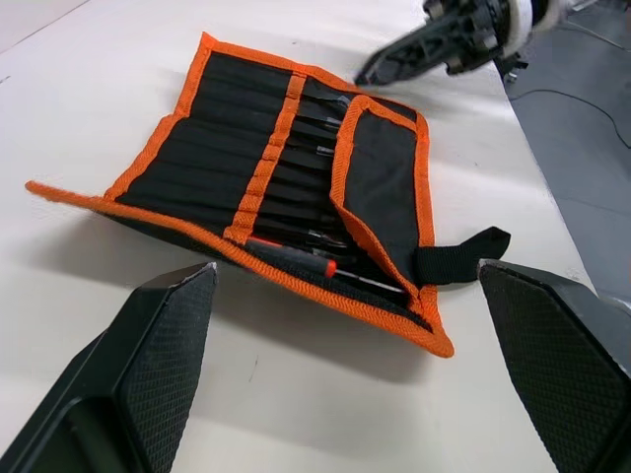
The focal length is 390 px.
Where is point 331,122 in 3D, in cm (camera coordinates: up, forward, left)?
(7.2, 24.9, -1.0)

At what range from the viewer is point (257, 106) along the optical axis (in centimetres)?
25.0

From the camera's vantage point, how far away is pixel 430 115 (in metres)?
0.31

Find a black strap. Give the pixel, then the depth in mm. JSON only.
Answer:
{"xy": [458, 260], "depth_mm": 194}

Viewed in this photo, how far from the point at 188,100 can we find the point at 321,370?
18.7cm

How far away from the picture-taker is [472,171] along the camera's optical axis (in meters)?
0.27

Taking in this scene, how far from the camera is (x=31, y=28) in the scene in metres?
0.32

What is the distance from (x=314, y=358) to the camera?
0.509 feet

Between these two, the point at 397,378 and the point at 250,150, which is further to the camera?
the point at 250,150

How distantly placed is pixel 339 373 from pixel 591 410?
101mm

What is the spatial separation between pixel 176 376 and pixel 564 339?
0.231 feet

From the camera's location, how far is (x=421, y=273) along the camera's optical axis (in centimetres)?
18.9

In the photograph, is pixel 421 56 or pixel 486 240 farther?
pixel 421 56

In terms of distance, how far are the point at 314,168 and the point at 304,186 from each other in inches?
0.60

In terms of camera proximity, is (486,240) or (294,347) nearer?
(294,347)

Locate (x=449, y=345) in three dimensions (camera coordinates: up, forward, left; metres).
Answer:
(-0.045, 0.159, -0.055)

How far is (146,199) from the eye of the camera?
0.613 ft

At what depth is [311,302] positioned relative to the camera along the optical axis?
0.571 feet
